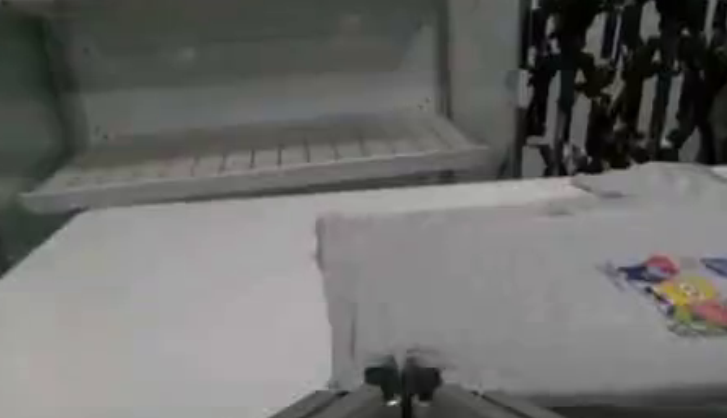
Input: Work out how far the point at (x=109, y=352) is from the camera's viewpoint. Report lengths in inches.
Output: About 15.9 in from the camera.
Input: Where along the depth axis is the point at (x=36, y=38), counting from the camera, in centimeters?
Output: It's about 121.6 cm away.
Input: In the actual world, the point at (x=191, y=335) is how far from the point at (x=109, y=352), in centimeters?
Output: I'd say 6.0 cm.
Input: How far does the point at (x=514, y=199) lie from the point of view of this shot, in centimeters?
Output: About 65.1 cm from the camera.
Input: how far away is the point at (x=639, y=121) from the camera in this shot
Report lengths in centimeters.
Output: 127.4 cm, roughly.
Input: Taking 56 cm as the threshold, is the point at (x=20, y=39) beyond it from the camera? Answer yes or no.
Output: yes
